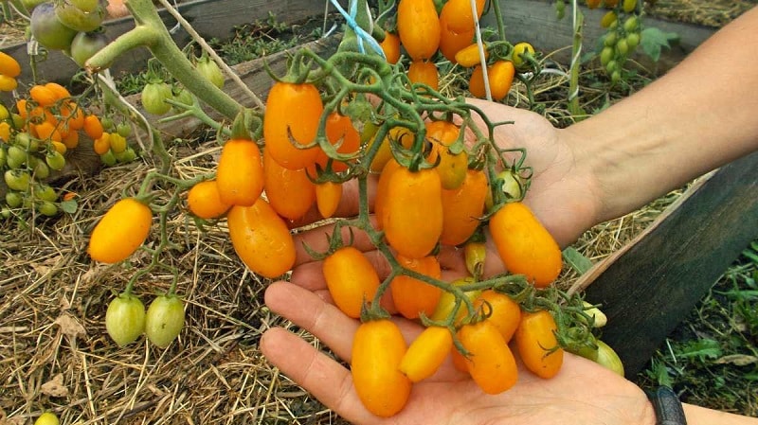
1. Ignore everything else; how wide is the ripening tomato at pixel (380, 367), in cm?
2.4 centimeters.
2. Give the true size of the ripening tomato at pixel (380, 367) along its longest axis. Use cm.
4.8 centimeters.
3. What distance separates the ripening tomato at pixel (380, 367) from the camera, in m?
0.450 meters.
